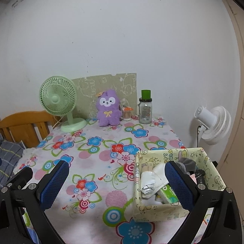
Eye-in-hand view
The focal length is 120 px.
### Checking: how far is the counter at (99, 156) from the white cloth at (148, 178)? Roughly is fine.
0.25 m

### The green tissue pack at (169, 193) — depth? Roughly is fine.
0.20 m

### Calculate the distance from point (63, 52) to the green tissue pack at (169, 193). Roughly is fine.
0.88 m

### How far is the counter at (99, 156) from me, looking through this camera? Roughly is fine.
0.42 m

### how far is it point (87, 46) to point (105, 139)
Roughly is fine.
0.57 m

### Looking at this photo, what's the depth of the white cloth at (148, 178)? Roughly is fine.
0.22 m

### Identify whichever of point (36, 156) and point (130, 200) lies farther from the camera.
point (36, 156)

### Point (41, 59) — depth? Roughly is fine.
0.59 m

